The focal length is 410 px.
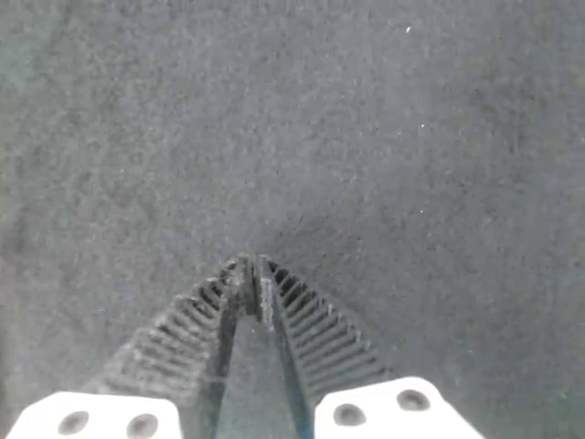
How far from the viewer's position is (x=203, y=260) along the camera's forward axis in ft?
0.431

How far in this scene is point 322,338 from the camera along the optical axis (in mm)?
92

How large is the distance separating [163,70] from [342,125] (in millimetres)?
58

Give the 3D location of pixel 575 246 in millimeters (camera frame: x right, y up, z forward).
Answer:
(97, -11, 140)

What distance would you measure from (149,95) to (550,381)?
16.3 cm

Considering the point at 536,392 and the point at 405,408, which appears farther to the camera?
the point at 536,392

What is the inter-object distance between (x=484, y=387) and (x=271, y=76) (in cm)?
12.4

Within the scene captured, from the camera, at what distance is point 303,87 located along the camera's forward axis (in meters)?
0.131

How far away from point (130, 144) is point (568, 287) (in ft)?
0.495

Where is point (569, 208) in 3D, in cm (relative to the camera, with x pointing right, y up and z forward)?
(9.4, 0.2, 13.9)

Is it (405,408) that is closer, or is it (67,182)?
(405,408)

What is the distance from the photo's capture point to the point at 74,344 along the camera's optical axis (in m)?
0.130

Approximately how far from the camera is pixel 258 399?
0.134 metres

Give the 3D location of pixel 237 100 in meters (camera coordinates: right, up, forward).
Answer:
(-0.016, 0.035, 0.130)

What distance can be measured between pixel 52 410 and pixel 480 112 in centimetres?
13.8

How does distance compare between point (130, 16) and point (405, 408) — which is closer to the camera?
point (405, 408)

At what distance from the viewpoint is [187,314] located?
0.099m

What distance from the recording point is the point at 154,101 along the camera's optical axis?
12.8 cm

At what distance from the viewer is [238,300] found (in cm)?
11.4

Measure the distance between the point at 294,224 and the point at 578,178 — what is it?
0.096 metres

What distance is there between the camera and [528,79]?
0.136 m
